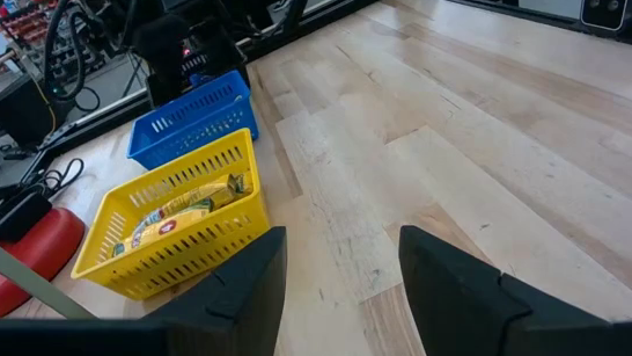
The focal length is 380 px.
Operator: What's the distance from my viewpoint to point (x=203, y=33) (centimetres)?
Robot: 62.4 centimetres
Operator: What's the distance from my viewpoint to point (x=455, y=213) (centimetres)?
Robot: 26.1 centimetres
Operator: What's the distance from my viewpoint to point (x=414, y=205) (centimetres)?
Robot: 28.0 centimetres
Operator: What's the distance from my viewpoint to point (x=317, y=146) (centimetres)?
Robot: 39.2 centimetres
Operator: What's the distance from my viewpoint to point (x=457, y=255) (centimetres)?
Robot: 8.5 centimetres
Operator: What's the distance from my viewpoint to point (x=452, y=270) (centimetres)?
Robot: 7.7 centimetres
